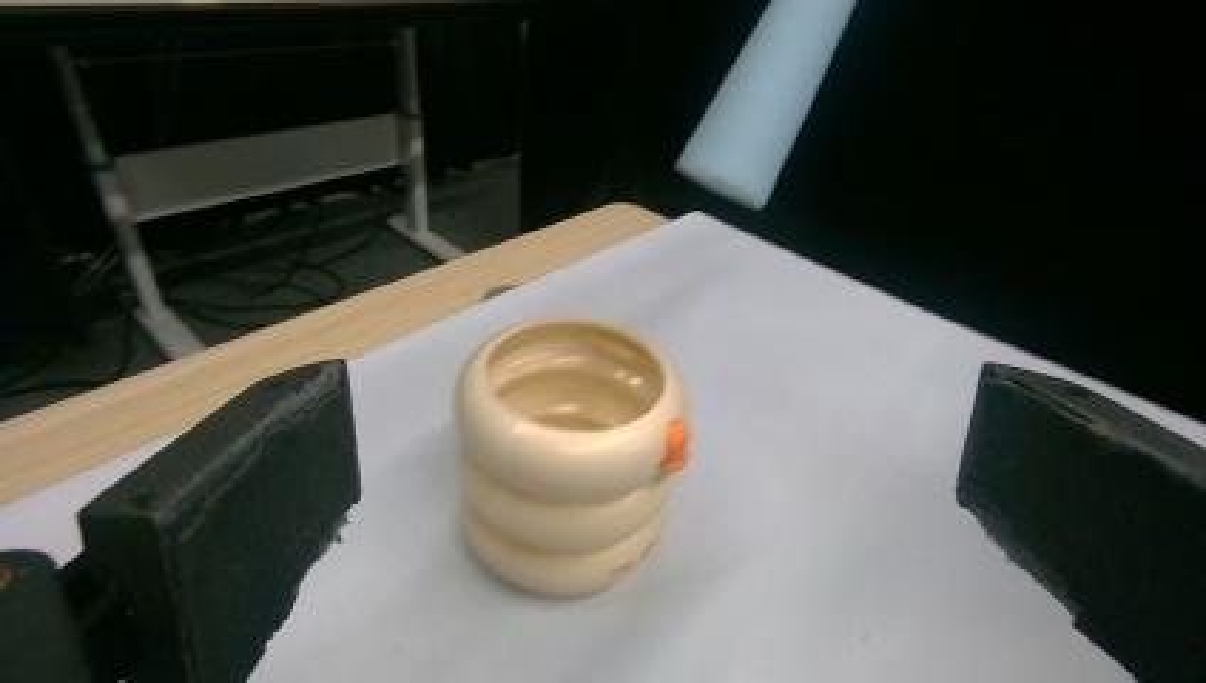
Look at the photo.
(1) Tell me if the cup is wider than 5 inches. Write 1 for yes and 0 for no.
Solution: 0
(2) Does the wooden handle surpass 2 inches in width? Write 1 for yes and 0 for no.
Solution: not in view
